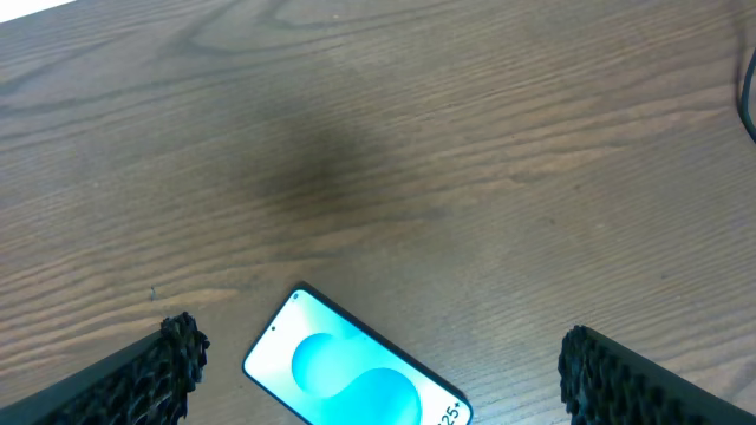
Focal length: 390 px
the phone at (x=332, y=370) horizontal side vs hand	left
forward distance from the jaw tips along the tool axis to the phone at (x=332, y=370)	0.127 m
